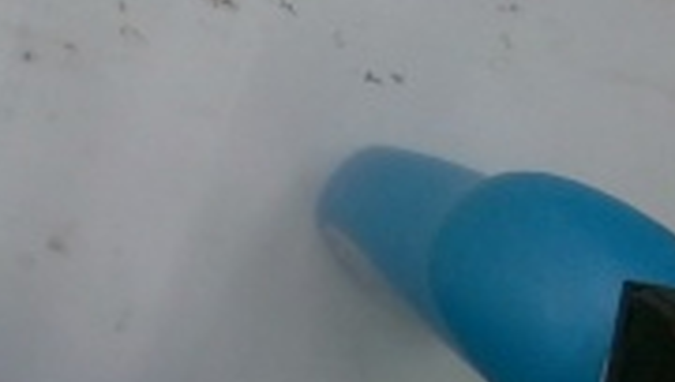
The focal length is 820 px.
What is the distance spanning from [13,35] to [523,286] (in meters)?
0.21

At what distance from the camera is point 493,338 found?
19.1 cm

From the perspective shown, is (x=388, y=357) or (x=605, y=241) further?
(x=388, y=357)

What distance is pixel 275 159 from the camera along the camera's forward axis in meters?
0.32

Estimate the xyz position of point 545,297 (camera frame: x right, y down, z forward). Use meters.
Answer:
(0.042, 0.023, 0.182)

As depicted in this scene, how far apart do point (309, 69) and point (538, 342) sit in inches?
6.73

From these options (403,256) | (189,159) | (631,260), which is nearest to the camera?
(631,260)

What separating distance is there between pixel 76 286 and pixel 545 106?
0.20 m

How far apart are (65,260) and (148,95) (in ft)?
0.24

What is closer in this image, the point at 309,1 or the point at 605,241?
the point at 605,241

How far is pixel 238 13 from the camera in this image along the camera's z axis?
1.035 ft

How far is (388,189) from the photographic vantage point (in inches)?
10.58

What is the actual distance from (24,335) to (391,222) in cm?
15.8

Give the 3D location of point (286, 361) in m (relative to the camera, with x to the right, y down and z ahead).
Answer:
(-0.021, 0.070, 0.331)

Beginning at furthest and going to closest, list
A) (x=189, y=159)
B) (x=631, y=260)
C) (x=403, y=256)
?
(x=189, y=159)
(x=403, y=256)
(x=631, y=260)

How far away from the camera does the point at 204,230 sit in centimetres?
31.9

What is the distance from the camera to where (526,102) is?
0.34 m

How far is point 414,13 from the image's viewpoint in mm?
331

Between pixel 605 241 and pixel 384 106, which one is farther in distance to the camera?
pixel 384 106

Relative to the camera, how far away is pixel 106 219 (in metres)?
0.31

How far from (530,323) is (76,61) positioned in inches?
7.85

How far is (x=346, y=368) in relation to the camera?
1.105 feet

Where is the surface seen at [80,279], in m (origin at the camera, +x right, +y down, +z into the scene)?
(-0.101, 0.035, 0.310)
